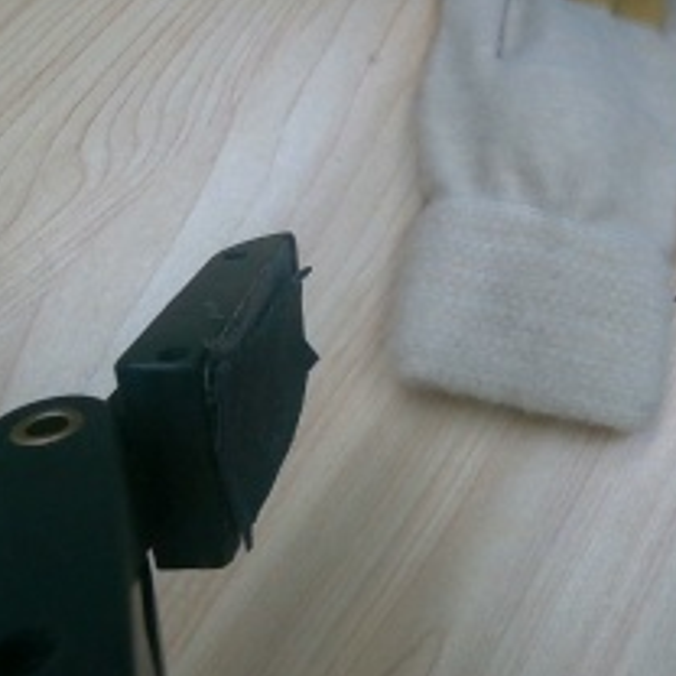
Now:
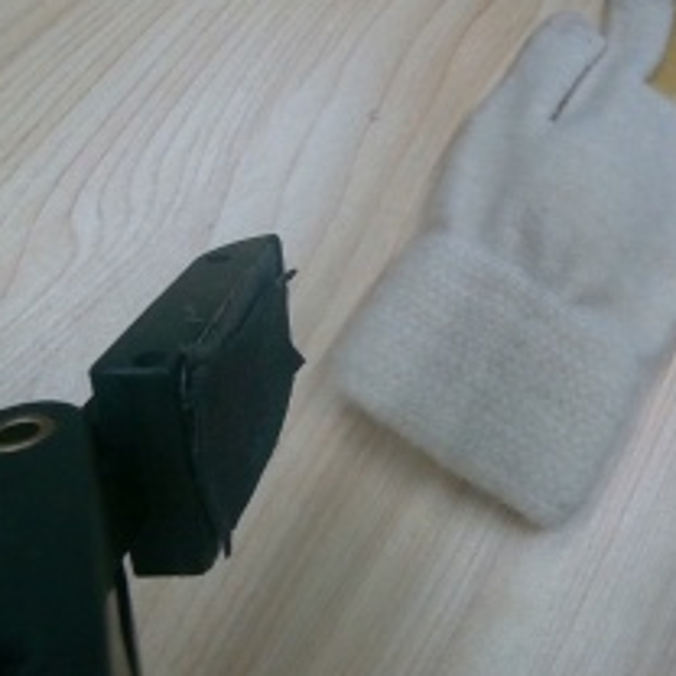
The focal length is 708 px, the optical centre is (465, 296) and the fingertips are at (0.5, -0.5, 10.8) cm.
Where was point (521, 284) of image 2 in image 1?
[536, 220]
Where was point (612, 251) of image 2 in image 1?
[604, 161]
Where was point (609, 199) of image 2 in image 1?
[584, 114]
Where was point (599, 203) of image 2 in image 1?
[577, 120]
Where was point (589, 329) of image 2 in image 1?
[611, 240]
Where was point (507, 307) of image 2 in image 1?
[531, 246]
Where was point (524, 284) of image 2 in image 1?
[539, 219]
